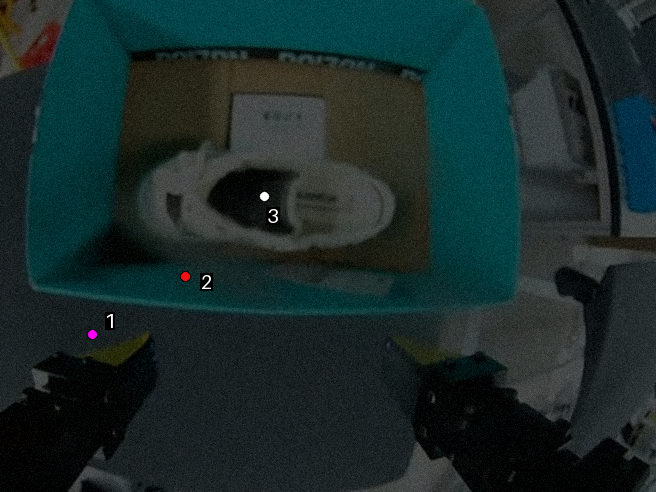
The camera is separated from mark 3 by 274mm.
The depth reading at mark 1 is 306mm.
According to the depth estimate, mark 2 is 254mm from the camera.
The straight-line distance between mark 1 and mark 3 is 294mm.
